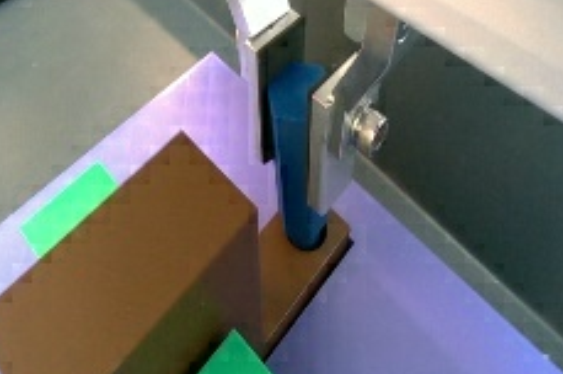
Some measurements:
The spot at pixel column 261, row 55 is 13 cm above the work surface.
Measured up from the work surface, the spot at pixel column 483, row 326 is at 5 cm.
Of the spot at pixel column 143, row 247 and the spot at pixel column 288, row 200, the spot at pixel column 143, row 247 is higher.
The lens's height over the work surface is 21 cm.
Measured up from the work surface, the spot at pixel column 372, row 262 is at 5 cm.
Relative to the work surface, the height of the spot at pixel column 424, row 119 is 4 cm.
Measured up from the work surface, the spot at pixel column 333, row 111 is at 13 cm.
